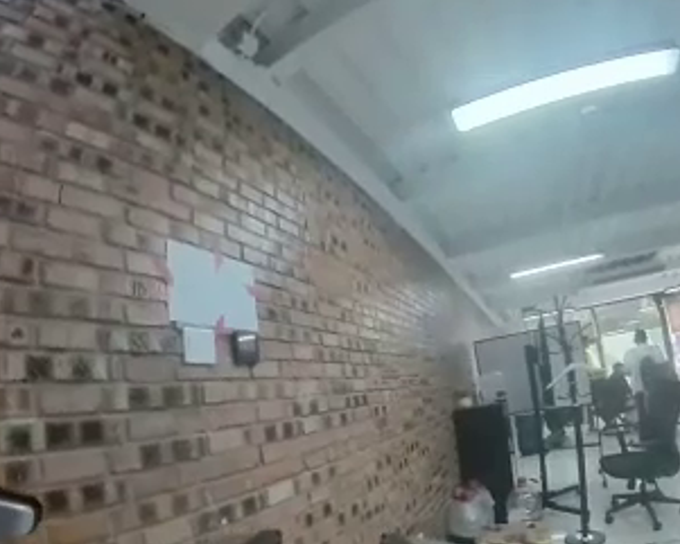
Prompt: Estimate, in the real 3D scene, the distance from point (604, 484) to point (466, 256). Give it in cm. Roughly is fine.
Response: 282 centimeters

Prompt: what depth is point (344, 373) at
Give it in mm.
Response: 1309 millimeters

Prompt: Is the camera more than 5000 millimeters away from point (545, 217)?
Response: no

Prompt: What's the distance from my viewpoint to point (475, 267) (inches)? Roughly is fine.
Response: 174 inches

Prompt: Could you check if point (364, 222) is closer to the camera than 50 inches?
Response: no

